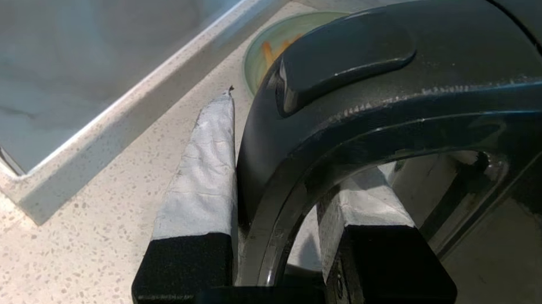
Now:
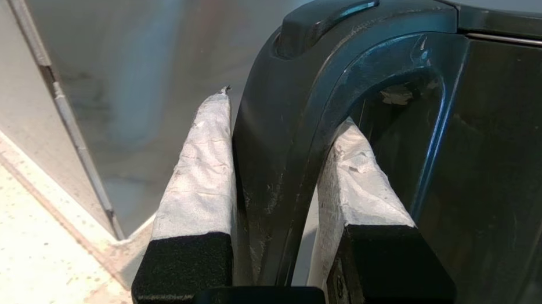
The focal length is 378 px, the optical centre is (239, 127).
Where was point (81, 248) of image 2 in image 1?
out of view
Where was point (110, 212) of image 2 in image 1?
out of view
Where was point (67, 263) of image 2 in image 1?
out of view
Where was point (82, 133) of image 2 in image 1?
out of view
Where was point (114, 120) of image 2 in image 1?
out of view
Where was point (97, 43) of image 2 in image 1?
out of view
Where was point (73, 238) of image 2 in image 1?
out of view
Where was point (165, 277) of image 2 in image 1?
on the gripper
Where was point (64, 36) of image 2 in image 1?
out of view
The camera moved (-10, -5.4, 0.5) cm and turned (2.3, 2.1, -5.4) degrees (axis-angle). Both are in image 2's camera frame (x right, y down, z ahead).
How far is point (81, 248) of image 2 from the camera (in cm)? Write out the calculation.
Match in image 1: out of view, so can't triangulate
Estimated depth ≈ 32.9 cm
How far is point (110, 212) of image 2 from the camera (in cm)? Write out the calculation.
Match in image 1: out of view, so can't triangulate
Estimated depth ≈ 26.4 cm
